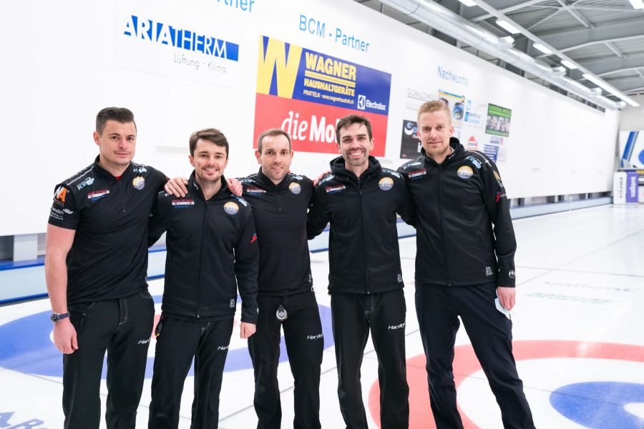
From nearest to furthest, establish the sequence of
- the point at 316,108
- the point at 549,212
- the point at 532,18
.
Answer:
the point at 316,108 < the point at 532,18 < the point at 549,212

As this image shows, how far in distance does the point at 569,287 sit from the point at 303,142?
453cm

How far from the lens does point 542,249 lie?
33.1 feet

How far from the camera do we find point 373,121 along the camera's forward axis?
33.3 feet

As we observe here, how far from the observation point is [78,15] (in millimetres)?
5559

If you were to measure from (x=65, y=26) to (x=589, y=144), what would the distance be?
22.3 m

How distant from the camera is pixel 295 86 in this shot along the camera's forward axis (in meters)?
8.38

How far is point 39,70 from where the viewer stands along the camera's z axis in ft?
17.4

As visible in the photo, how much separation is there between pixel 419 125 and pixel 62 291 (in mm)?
1832

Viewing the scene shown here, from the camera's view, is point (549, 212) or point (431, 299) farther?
point (549, 212)

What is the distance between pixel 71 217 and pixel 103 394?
1652 mm

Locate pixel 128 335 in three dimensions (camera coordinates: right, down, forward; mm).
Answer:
(-834, 523, 2262)

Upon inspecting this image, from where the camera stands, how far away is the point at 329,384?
3.53m

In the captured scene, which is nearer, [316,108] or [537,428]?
[537,428]

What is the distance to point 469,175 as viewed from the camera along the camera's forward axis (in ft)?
8.67

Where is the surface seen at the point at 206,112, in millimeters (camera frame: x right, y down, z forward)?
(-1547, -1365, 7023)

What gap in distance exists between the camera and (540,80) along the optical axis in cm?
1962

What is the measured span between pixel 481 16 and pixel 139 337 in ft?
40.7

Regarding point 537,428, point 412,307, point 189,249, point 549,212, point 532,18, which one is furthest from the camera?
point 549,212

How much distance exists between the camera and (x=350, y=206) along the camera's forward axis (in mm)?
2604

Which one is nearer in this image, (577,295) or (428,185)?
(428,185)

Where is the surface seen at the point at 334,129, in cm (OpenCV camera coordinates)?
(22, -150, 927)

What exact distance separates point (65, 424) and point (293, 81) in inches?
271
